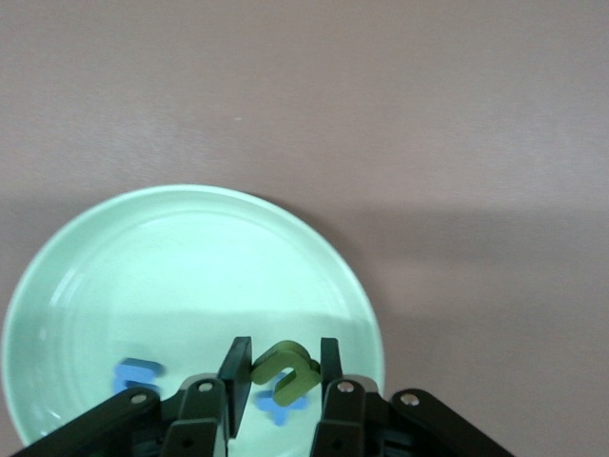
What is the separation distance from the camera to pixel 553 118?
20.5 cm

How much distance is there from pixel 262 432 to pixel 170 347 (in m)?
0.074

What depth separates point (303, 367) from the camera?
14.7 cm

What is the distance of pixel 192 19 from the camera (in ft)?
0.654

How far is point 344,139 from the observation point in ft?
0.677

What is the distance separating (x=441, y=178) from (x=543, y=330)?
0.366 feet

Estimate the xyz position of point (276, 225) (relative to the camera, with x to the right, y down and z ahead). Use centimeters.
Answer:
(-1.6, -0.4, 19.5)

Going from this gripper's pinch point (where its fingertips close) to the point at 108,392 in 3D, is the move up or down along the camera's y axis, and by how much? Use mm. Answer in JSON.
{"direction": "down", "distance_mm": 31}

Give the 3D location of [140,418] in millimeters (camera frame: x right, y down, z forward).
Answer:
(-47, 52, 103)

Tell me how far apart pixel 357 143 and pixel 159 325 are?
153 mm

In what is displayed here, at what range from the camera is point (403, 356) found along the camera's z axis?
220 mm

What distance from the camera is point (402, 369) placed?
0.724 feet

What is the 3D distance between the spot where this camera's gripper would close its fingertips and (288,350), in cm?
2.3

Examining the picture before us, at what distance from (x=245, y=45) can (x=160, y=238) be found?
0.381ft

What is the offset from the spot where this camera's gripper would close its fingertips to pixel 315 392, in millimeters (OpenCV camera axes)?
(15, 31, 50)

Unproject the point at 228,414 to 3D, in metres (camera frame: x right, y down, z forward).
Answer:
(-0.026, 0.061, 0.122)

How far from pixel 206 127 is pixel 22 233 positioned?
125mm

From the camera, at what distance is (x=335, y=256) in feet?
0.605

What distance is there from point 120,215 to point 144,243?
0.021 meters

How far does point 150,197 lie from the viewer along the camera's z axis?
0.184 metres

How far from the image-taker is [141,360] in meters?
0.211

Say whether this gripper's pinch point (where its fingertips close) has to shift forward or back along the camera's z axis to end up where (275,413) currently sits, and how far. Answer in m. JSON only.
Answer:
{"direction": "forward", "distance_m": 0.043}
